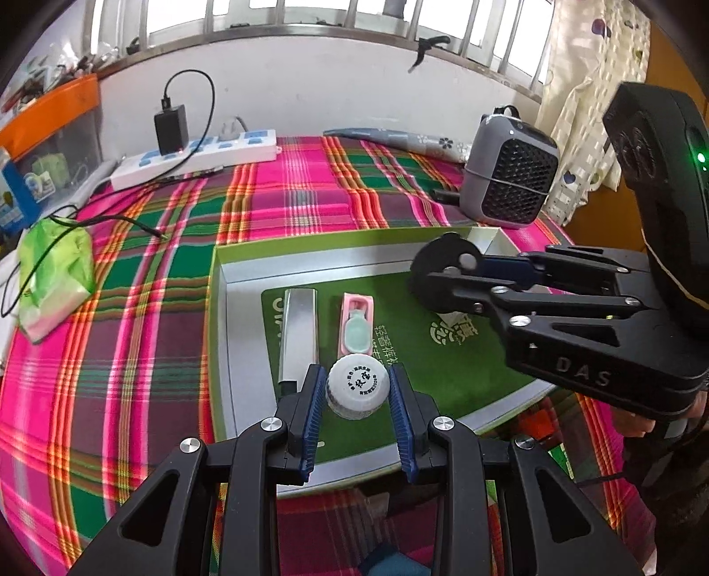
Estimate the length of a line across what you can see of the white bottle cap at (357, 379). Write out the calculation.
True span ≈ 2.9 cm
Opposite edges: (356, 419), (359, 353)
Span in the image = √((359 - 356)² + (419 - 353)²) = 66 px
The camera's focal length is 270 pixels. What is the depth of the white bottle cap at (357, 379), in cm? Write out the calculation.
Distance from the camera = focal length · true span / span in the image = 270 · 2.9 / 66 = 11.9 cm
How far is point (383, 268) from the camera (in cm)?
21.1
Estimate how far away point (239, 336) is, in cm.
15.9
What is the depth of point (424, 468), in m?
0.07
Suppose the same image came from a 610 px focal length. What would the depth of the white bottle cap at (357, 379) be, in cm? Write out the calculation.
Distance from the camera = focal length · true span / span in the image = 610 · 2.9 / 66 = 26.8 cm
